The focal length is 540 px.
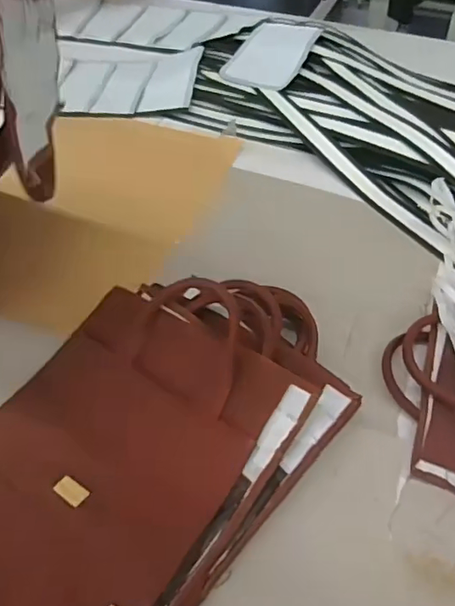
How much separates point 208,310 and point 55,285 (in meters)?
0.255

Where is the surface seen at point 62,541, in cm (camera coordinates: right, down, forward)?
(-13.1, 18.9, 45.0)

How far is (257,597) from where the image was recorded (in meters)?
0.449

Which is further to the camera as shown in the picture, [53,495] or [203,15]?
[203,15]

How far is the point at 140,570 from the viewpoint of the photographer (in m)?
0.439

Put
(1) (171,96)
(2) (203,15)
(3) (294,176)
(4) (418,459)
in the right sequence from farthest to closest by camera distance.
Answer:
(2) (203,15), (1) (171,96), (3) (294,176), (4) (418,459)

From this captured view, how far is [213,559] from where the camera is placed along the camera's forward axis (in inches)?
17.55

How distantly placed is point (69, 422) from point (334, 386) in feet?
0.818

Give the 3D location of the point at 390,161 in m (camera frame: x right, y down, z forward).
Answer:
(0.235, -0.203, 0.746)

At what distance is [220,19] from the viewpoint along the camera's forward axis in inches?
42.74

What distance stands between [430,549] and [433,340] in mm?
209

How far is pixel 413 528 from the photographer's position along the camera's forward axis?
47.3cm

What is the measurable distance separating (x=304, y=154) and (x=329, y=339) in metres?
0.324

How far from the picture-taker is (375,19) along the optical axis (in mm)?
1086

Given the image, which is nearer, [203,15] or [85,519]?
[85,519]

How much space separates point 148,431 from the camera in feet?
1.636

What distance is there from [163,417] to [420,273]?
36.4cm

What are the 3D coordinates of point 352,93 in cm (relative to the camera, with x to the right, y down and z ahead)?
(19.7, -33.0, 81.6)

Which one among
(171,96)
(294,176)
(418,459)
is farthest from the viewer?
(171,96)

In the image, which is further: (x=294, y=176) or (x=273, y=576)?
(x=294, y=176)

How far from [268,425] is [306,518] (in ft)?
0.305

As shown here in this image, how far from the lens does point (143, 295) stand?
576mm

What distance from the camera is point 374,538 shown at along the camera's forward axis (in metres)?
0.473
